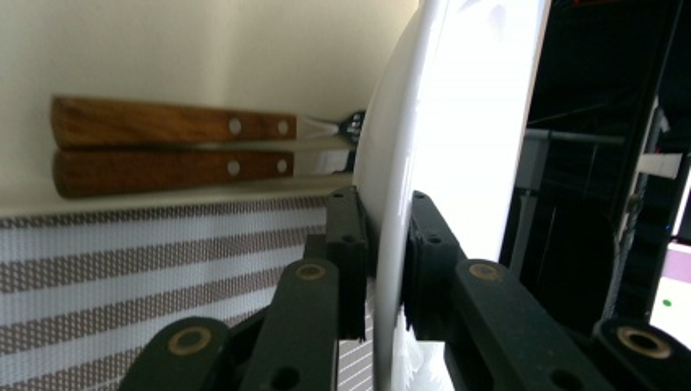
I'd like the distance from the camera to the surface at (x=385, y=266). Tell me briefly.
7.8 centimetres.
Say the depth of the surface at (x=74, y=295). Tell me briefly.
13.3 centimetres.
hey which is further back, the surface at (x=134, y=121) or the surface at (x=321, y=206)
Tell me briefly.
The surface at (x=321, y=206), by depth.
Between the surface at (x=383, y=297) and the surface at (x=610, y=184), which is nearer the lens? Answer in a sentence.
Pretty sure it's the surface at (x=383, y=297).
